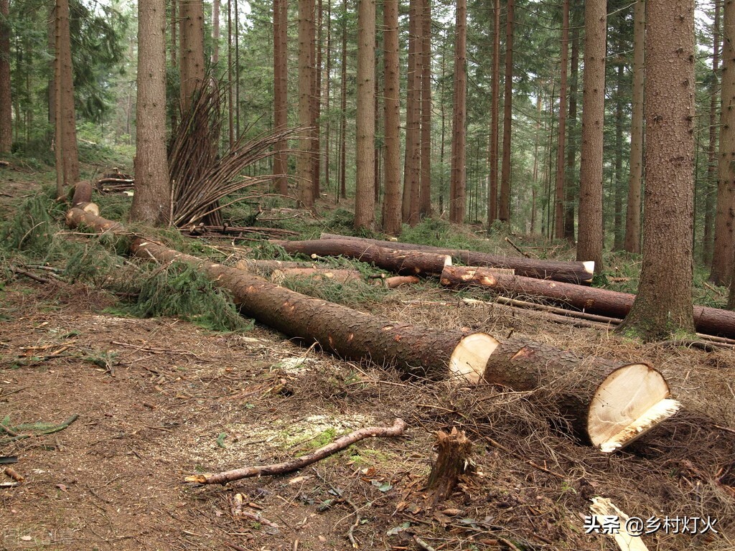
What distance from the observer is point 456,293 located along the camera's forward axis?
8.54 m

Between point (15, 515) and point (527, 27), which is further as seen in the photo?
point (527, 27)

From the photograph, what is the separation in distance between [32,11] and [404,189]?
1374 cm

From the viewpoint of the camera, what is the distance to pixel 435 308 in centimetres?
748

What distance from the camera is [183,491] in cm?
298

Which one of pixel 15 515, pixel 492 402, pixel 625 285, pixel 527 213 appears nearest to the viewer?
pixel 15 515

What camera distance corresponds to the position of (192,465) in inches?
129

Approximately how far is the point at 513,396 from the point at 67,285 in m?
5.32

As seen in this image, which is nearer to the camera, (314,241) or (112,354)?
(112,354)

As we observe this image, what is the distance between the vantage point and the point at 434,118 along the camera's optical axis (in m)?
42.8

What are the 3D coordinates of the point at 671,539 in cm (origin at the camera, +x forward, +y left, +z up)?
(275, -154, -134)

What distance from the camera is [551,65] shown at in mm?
26344

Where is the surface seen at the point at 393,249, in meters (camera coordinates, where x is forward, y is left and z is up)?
(9.99, -0.48, 0.48)

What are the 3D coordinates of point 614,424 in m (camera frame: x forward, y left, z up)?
(3.72, -1.70, -1.02)

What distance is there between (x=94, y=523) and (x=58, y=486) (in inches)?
15.8

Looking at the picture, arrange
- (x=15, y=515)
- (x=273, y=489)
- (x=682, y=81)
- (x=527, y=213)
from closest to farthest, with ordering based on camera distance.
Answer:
(x=15, y=515) < (x=273, y=489) < (x=682, y=81) < (x=527, y=213)

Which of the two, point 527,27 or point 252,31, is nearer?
point 527,27

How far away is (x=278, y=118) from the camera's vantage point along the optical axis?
1628 cm

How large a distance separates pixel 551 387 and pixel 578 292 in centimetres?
469

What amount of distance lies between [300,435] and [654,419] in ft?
7.89

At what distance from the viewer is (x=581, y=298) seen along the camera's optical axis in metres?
8.07

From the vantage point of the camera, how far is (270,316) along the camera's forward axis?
6281 millimetres

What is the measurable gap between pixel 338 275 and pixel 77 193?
614cm
